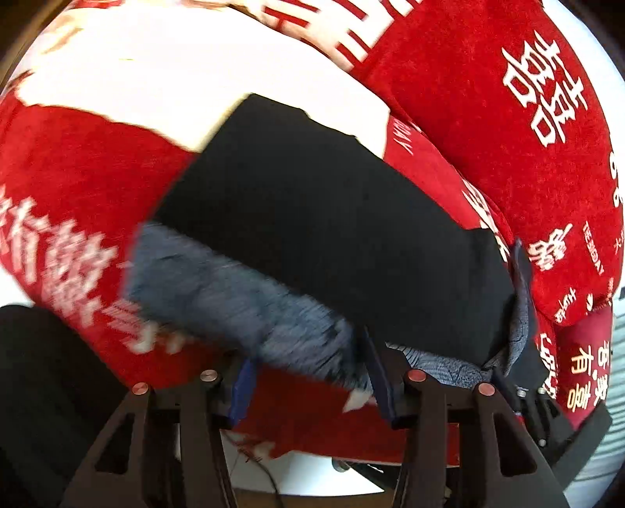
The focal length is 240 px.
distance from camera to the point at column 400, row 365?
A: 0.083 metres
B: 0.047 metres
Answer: A
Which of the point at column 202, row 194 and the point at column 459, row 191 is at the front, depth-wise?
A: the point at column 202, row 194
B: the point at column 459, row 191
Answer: A
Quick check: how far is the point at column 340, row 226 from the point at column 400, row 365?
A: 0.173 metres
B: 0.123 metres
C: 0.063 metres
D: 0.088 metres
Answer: D
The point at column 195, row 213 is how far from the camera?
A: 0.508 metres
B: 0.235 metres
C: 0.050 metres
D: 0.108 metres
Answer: D
